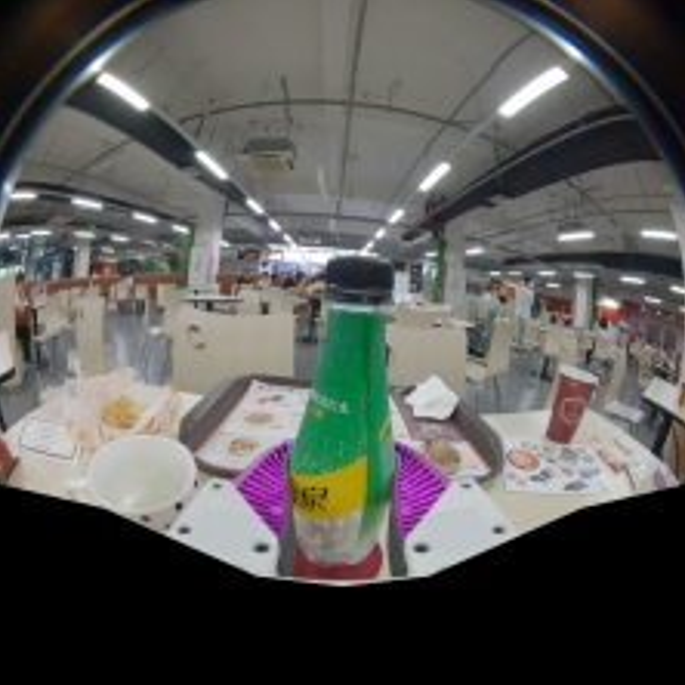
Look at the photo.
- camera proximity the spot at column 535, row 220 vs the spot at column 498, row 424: The spot at column 498, row 424
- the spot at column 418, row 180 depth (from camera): 458 centimeters
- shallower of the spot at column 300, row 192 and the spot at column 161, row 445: The spot at column 161, row 445
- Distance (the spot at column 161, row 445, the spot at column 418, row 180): 579 centimeters
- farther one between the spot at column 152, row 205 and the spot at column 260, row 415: The spot at column 152, row 205
